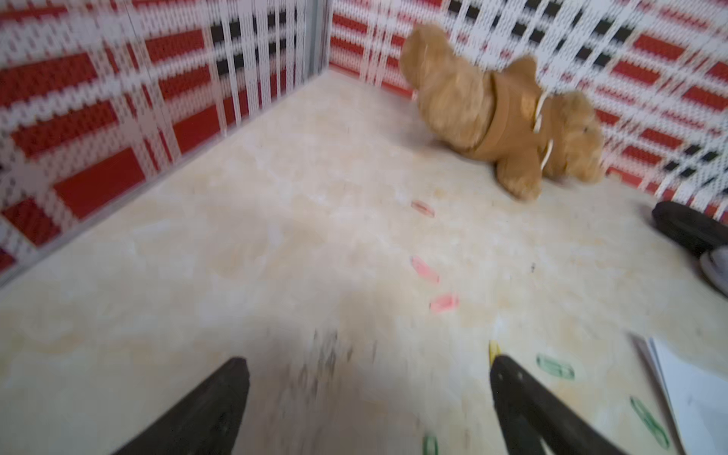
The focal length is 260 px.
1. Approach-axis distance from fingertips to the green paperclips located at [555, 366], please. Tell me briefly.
The green paperclips located at [555, 366]: 6.7 centimeters.
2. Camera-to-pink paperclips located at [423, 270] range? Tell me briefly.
About 22.9 centimeters from the camera.
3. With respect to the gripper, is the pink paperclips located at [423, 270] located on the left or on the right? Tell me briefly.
Easy: right.
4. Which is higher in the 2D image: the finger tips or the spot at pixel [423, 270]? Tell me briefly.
In the 2D image, the spot at pixel [423, 270] appears higher than the finger tips.
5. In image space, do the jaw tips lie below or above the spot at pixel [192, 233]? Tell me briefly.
In the image, the jaw tips are below the spot at pixel [192, 233].
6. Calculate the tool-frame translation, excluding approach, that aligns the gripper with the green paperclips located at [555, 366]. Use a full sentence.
Move the gripper 14.4 centimeters to the right and 9.2 centimeters down.
